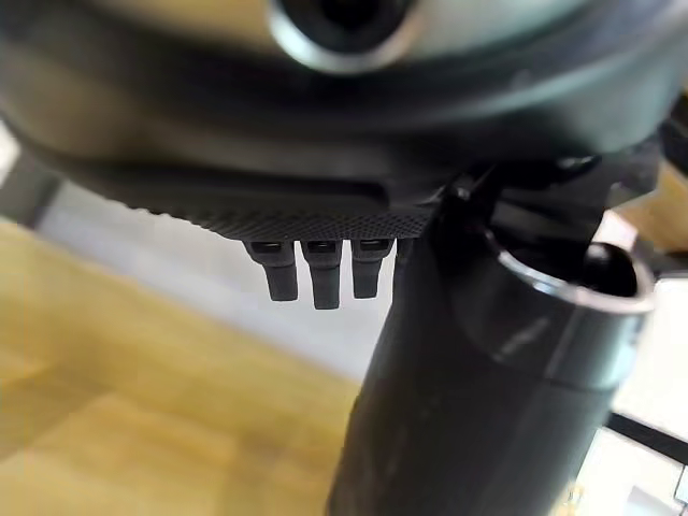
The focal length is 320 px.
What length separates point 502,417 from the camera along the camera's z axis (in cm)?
6.1

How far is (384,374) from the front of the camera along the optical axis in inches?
3.00

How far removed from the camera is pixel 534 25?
0.129 ft

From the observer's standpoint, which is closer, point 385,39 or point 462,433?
point 385,39

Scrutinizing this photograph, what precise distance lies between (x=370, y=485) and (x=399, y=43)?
0.09 meters

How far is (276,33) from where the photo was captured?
1.57 inches

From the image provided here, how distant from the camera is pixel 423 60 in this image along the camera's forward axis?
1.69 inches

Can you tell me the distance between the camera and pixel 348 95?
0.147 ft

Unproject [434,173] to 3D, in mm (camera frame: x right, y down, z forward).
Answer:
(13, -17, 56)

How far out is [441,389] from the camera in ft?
0.21

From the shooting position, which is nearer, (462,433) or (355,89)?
(355,89)

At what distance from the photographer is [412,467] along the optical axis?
7.3 cm

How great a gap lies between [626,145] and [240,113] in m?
0.06

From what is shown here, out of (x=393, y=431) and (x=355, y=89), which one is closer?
(x=355, y=89)

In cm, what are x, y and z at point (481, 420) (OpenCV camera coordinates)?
(2.3, 2.8, 6.2)

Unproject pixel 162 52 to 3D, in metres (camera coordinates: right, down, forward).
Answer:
(-0.024, -0.027, 0.040)

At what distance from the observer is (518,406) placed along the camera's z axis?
0.06 metres

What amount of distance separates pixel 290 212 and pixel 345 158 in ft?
0.07

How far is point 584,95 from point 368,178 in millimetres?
33

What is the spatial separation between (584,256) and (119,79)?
7.8 cm

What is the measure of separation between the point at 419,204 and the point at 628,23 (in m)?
0.04
